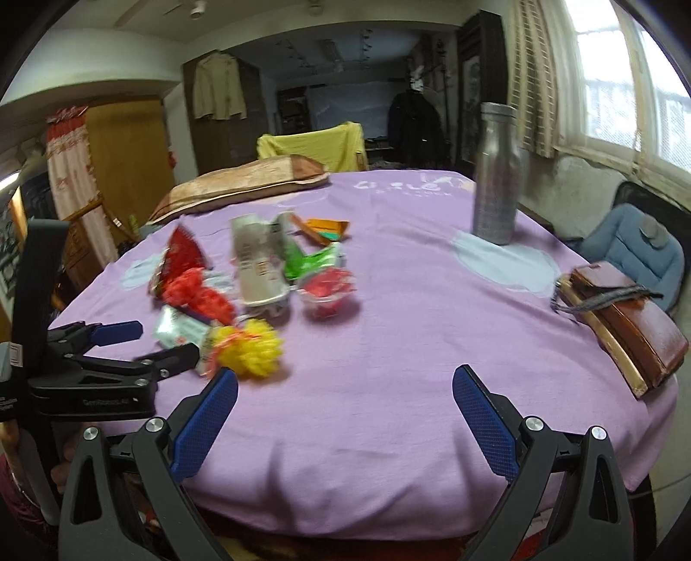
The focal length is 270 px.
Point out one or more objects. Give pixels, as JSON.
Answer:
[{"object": "green wrapper", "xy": [309, 259]}]

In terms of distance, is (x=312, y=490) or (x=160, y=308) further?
(x=160, y=308)

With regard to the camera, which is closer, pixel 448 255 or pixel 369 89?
pixel 448 255

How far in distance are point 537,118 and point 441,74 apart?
1631 mm

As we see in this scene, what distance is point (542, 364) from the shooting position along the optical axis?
0.531 feet

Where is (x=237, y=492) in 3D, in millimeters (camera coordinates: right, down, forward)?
(-65, 119, 115)

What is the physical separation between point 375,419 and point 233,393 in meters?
0.088

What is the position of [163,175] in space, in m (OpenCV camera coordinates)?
(-1.801, -1.151, 1.954)

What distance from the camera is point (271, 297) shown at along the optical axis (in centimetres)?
23.2

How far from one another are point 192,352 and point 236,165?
2.606 metres

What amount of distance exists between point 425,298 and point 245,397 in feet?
0.613

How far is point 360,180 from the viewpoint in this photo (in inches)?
30.09

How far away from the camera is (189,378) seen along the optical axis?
0.618ft

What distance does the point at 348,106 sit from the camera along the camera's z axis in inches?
160.96

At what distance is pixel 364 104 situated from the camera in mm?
4041

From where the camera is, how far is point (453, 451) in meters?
0.123

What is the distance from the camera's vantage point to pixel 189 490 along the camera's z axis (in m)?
0.117

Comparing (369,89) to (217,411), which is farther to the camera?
(369,89)
